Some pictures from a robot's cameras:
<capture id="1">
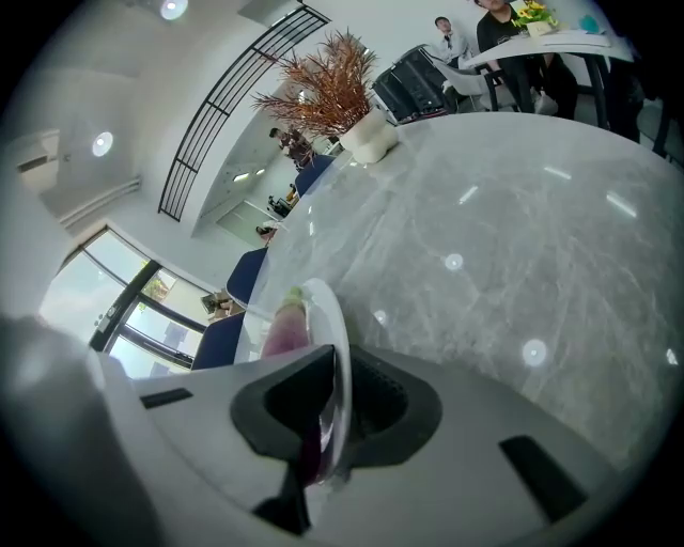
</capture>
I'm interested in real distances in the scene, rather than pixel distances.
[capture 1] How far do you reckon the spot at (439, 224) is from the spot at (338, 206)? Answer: 9.0 in
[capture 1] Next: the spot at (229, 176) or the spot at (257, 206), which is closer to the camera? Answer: the spot at (229, 176)
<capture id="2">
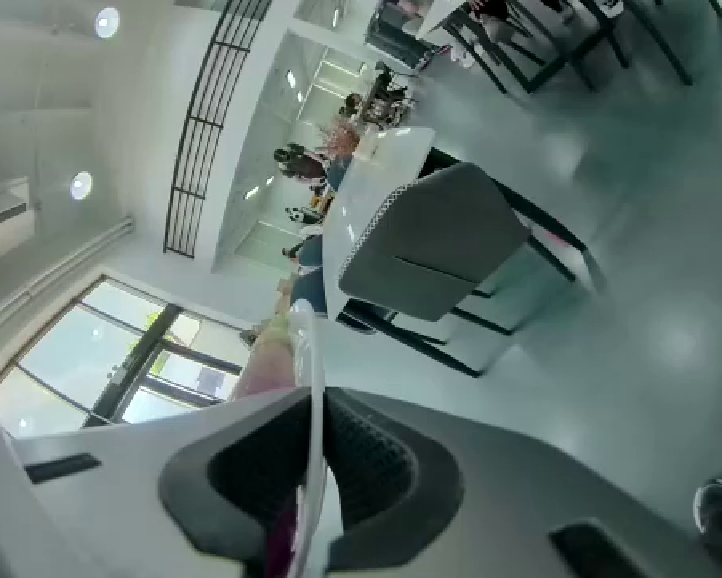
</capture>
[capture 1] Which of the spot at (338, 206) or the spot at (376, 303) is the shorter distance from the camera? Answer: the spot at (376, 303)
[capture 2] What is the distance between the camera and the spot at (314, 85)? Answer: 199.2 in
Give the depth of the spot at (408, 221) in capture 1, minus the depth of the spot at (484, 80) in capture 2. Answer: -56.0 in
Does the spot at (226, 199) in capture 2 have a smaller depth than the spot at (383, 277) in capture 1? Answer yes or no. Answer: no
